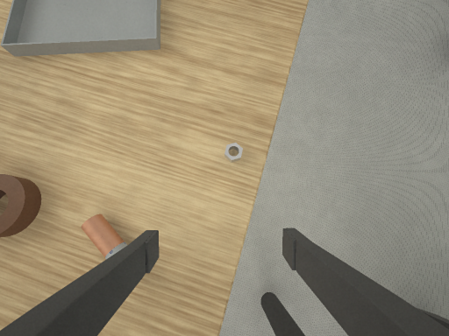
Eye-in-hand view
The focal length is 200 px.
gripper lateral delta to the battery at (103,235): 11.3 cm left
gripper lateral delta to the nut at (237,149): 1.9 cm right
gripper lateral delta to the spot at (233,162): 1.5 cm right
gripper lateral delta to the spot at (172,116): 6.1 cm left
